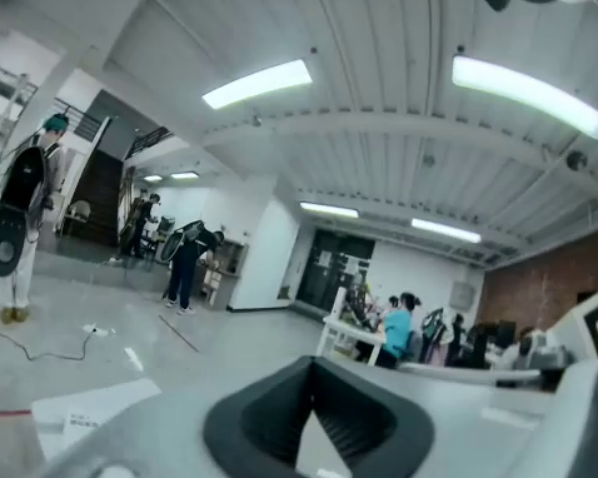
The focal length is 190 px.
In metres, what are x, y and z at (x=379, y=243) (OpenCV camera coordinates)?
(1.965, 0.079, 4.395)

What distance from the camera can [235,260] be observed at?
334.2cm

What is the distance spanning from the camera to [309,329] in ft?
11.87

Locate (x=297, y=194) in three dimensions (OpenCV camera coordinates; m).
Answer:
(-0.043, -1.008, 4.264)

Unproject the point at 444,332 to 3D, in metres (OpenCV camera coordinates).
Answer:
(1.468, 0.897, 1.452)

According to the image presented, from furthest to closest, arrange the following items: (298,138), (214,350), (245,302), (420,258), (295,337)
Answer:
1. (420,258)
2. (245,302)
3. (295,337)
4. (298,138)
5. (214,350)

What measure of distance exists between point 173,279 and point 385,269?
4271mm

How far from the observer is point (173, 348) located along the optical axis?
1.44 metres

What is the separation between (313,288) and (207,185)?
3655 millimetres

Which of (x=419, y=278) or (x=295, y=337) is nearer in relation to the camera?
(x=295, y=337)

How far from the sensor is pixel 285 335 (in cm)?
288.2

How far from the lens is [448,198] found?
247.1cm

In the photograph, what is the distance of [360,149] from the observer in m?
2.36

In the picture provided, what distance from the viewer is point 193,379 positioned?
3.551 feet

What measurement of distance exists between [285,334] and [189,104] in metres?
3.87

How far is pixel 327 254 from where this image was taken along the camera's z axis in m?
4.83

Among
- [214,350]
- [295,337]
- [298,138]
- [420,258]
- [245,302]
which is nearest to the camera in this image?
[214,350]

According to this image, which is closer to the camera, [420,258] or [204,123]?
[204,123]

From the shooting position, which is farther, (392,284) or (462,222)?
(392,284)

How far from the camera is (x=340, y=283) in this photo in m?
4.50

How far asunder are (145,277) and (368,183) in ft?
12.99

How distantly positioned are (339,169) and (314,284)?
2.91m

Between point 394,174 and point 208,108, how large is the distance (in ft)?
9.21
